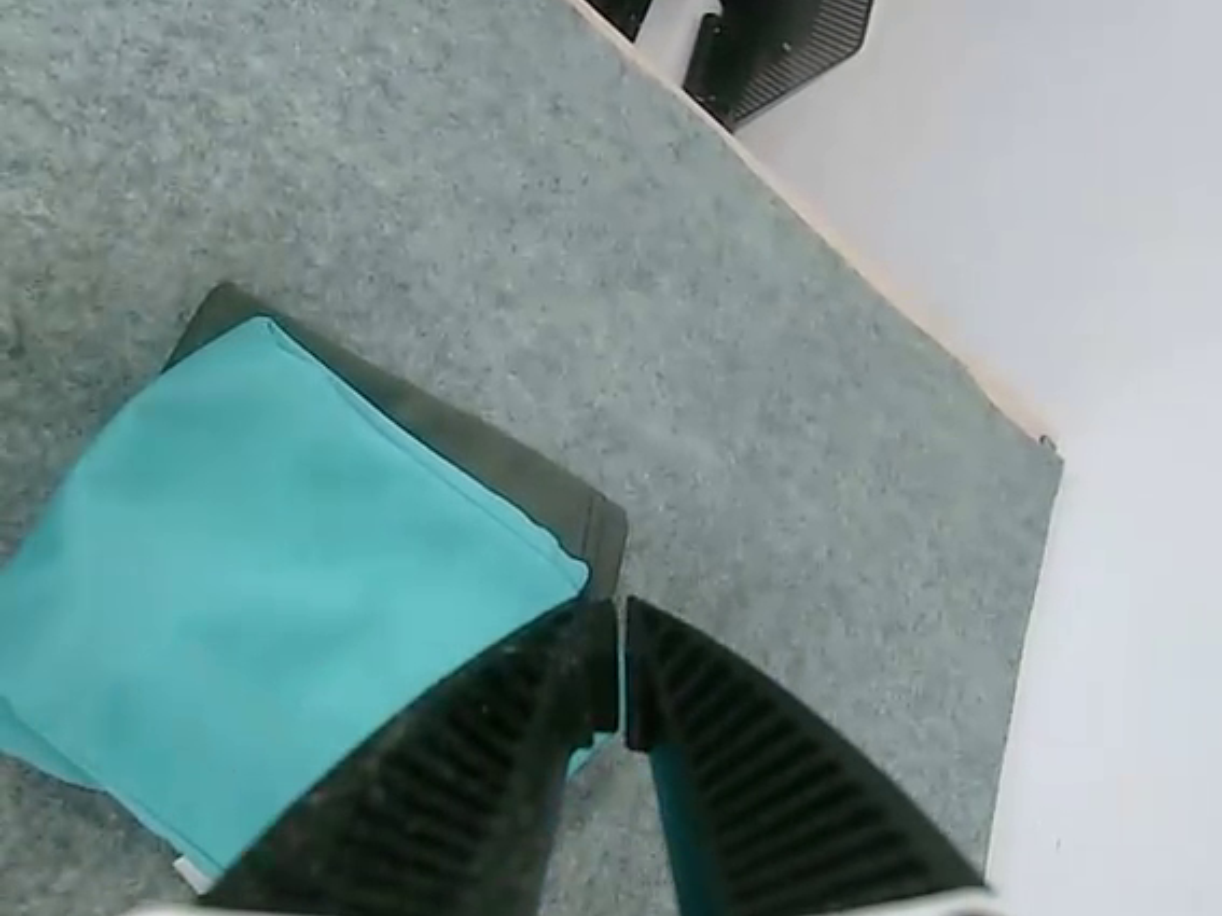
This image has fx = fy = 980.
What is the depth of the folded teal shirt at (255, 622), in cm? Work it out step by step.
Physical size ~ 13.4 cm
Endpoints: (119, 803), (402, 430)
Size in pixels = sqrt((402 - 119)**2 + (803 - 430)**2) = 468 px
Depth = focal length * physical size / size in pixels = 980 * 13.4 / 468 = 28.1 cm
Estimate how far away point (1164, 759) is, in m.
0.475
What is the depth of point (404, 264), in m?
0.365
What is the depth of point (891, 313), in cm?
53.1
